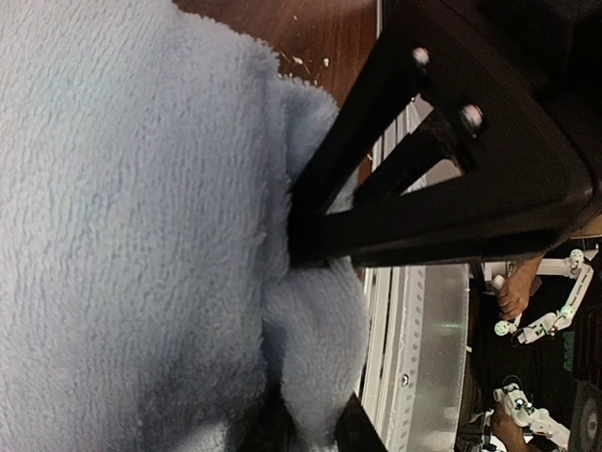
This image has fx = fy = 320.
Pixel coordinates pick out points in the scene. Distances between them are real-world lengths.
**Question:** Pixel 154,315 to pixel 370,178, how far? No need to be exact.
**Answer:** 8 centimeters

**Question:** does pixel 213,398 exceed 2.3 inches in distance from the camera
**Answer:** yes

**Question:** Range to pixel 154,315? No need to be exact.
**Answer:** 6 centimeters

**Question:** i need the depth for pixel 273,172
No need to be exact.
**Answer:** 9 centimeters

